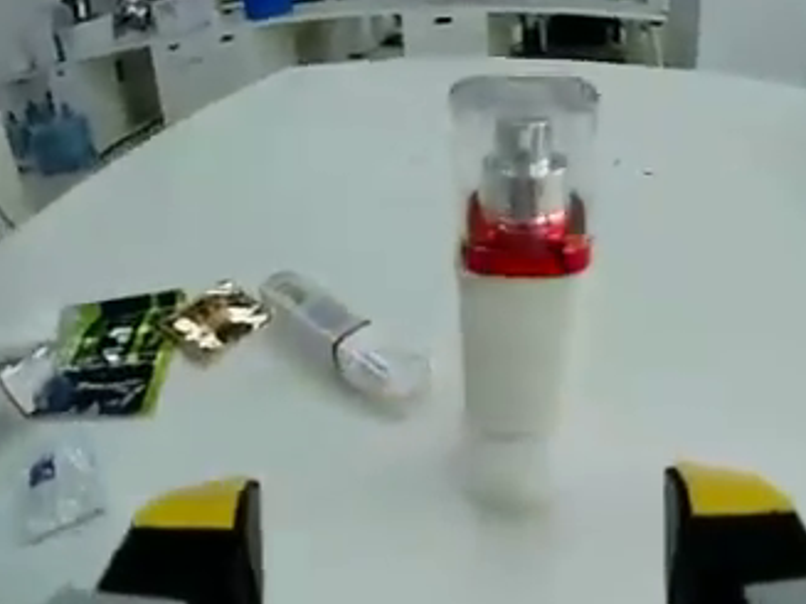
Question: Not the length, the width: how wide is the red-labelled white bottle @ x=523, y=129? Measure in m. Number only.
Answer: 0.035

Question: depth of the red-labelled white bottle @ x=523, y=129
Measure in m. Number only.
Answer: 0.130

